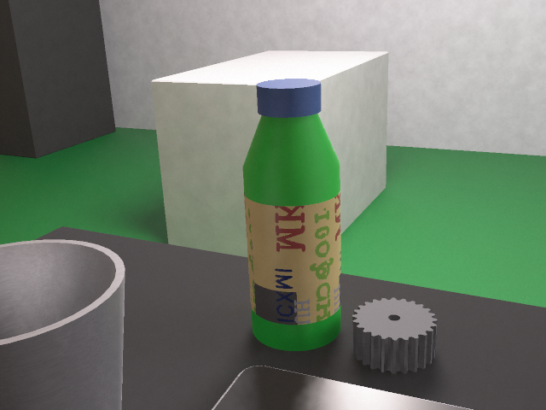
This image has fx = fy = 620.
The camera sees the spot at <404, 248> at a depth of 192.4 cm.
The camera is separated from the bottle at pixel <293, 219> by 28.5 cm.
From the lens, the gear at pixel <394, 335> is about 28.5 cm away.
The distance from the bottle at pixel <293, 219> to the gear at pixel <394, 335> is 7.1 cm.
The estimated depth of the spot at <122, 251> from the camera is 43.5 cm.
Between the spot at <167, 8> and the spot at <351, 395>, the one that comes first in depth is the spot at <351, 395>.
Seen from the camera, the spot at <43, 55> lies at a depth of 312.7 cm.
